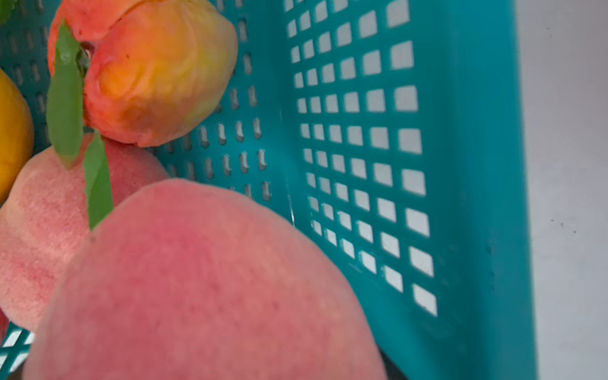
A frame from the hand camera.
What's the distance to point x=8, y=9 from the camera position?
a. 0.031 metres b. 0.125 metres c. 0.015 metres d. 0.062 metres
b
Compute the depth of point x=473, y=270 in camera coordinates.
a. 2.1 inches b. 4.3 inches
b
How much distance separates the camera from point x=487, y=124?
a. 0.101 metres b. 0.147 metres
a
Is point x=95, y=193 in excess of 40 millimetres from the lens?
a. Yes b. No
a
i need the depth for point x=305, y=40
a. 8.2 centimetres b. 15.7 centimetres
b
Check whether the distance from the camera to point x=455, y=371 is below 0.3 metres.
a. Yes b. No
a
